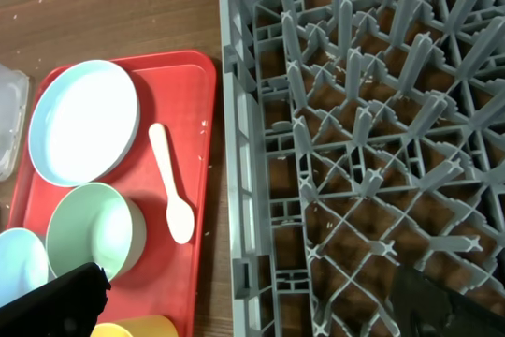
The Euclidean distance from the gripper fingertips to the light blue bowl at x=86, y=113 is 42.9 cm.
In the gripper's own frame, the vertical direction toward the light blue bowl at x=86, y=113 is down.
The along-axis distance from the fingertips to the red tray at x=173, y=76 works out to 35.0 cm.
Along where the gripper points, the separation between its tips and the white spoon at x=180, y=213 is 22.5 cm.
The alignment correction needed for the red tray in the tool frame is 10.1 cm left and 1.4 cm up.
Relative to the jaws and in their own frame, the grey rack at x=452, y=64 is 20.4 cm right, 4.1 cm up and 24.6 cm forward.
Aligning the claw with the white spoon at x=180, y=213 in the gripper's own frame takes 7.9 cm left and 12.3 cm down.
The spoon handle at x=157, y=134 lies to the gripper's left.
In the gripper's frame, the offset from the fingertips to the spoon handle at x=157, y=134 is 11.6 cm left, 5.1 cm down and 29.7 cm forward.
